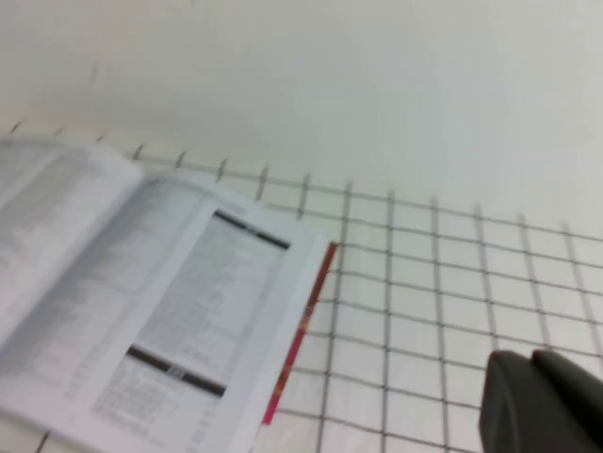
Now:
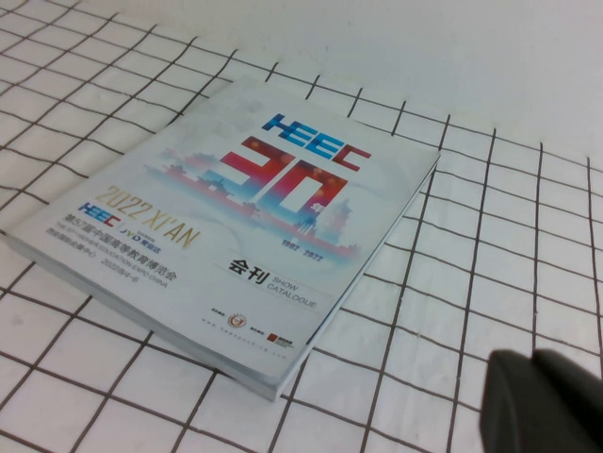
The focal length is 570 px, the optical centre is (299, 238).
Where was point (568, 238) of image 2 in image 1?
[465, 291]
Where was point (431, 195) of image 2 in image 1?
[343, 273]
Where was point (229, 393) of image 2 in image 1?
out of view
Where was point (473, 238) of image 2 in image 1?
[383, 311]
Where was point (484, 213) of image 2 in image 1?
[390, 282]
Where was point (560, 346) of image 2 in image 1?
[466, 405]
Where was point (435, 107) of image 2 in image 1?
[336, 176]
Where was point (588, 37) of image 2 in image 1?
[455, 109]
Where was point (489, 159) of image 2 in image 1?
[390, 223]
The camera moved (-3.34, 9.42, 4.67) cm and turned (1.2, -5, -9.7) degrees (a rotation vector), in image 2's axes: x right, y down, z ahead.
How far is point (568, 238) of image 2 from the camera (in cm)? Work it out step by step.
Match in image 1: (465, 291)
Lens distortion: small
Without the rotation = (465, 291) rotated by (-1.2, 5, 9.7) degrees = (508, 337)
Disparity in y = 337 - 238 = 99 px
Pixels from centre = 337 - 238 = 99 px
Depth = (focal length · move down - pixels from centre · move ahead) / disparity = (570 · 9.42 - 99 · 4.67) / 99 = (5369.4 - 462.33) / 99 = 4907.07 / 99 = 49.6 cm
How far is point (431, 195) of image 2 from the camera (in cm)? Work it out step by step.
Match in image 1: (343, 273)
Lens distortion: small
Without the rotation = (343, 273) rotated by (-1.2, 5, 9.7) degrees = (386, 297)
Disparity in y = 297 - 195 = 102 px
Pixels from centre = 297 - 238 = 59 px
Depth = (focal length · move down - pixels from centre · move ahead) / disparity = (570 · 9.42 - 59 · 4.67) / 102 = (5369.4 - 275.53) / 102 = 5093.87 / 102 = 49.9 cm
